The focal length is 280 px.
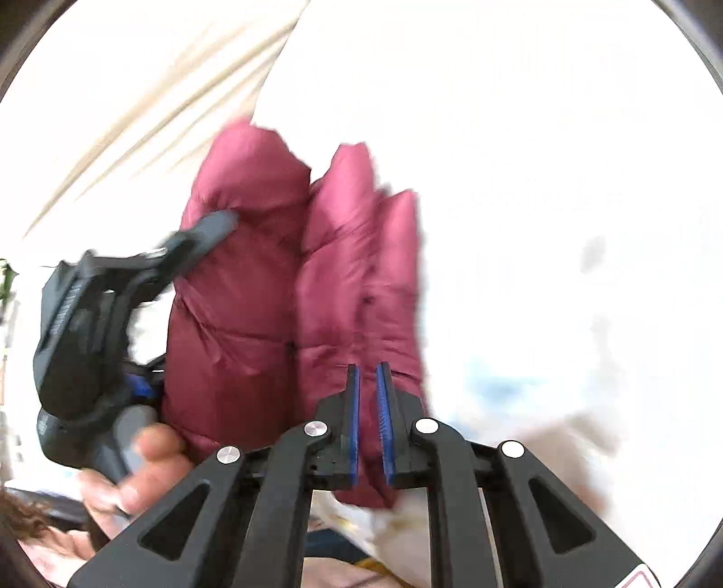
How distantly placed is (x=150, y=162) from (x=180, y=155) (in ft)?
0.286

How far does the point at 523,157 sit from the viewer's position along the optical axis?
3.63 inches

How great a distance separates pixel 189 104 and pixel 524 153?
26.10 inches

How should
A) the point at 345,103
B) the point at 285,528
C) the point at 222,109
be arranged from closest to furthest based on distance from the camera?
the point at 285,528 < the point at 345,103 < the point at 222,109

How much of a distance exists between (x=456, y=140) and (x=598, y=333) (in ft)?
0.369

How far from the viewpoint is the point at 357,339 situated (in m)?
0.137

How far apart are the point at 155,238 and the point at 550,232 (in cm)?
102.9

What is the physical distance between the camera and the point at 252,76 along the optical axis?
1.389 ft

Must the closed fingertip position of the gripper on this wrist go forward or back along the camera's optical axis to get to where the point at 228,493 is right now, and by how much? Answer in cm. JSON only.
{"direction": "back", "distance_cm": 8.5}

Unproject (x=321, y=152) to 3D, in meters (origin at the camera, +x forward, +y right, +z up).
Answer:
(0.241, -0.038, 0.144)

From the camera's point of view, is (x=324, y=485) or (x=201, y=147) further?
(x=201, y=147)

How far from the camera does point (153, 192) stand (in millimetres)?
576

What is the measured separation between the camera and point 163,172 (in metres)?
0.538

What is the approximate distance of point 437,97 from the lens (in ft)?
0.411

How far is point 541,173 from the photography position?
86 mm

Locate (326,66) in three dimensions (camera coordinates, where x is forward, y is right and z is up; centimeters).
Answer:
(22.1, -3.9, 25.6)

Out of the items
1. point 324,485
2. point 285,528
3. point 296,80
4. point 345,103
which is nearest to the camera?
point 285,528

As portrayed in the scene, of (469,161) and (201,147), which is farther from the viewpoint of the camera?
(201,147)

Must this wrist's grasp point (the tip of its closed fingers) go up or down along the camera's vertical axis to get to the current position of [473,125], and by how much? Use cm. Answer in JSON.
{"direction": "up", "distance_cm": 12.5}

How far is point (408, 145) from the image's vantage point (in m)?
0.149

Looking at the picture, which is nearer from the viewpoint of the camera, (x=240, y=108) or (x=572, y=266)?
(x=572, y=266)

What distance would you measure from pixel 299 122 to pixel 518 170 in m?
0.292

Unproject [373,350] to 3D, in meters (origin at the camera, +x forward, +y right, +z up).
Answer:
(0.136, 0.006, -0.025)

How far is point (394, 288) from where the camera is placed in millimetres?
135

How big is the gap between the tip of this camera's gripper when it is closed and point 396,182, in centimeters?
11.6

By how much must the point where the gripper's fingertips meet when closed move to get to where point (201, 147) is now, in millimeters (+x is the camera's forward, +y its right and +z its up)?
(408, -408, 425)

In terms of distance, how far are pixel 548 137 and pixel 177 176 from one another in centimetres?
80.9
